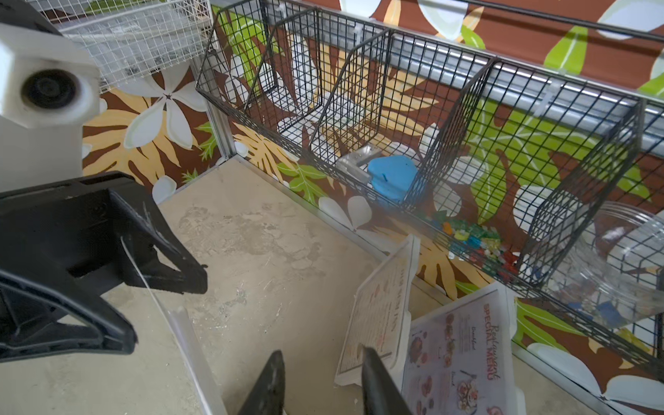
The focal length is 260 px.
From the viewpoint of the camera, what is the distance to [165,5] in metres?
0.48

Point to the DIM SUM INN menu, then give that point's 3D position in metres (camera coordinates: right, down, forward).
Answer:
(385, 304), at (0.071, 0.121, 0.345)

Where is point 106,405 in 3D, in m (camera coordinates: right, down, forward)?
(-0.364, 0.297, 0.391)

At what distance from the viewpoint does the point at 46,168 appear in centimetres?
13.3

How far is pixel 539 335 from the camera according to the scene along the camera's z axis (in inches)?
17.76

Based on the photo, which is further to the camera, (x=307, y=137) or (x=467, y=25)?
(x=307, y=137)

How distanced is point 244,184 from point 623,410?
84.9 cm

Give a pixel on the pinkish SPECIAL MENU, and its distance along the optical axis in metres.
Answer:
(461, 364), 0.320 metres

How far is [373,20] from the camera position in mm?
331

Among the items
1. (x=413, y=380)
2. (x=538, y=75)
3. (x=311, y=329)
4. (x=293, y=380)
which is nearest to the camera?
(x=538, y=75)

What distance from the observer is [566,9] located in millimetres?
232

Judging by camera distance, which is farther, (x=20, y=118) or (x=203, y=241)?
(x=203, y=241)

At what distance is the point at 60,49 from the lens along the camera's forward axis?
0.10 meters

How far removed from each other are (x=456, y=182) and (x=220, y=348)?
18.66 inches

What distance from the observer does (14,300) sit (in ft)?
0.36

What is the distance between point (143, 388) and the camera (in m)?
0.41

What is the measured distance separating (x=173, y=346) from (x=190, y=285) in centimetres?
40.9

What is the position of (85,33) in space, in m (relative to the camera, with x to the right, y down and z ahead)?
(-0.378, -0.248, 0.386)

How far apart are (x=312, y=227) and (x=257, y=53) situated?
0.36 meters
